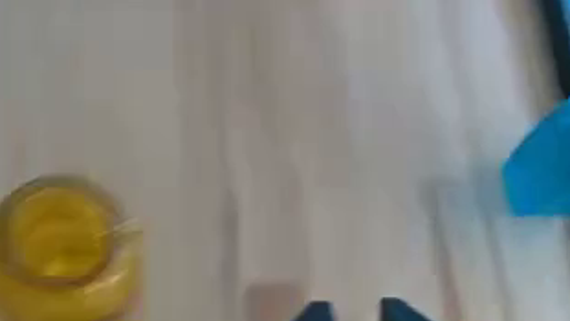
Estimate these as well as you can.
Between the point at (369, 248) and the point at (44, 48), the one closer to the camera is the point at (44, 48).
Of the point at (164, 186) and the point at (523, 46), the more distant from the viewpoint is the point at (523, 46).
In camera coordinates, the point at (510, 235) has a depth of 42.7 centimetres.
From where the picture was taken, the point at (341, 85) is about 42.7 centimetres away.
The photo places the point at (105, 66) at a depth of 32.5 centimetres.
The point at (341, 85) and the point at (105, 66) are 16.9 centimetres apart.
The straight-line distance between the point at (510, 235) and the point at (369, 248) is 11.6 centimetres.
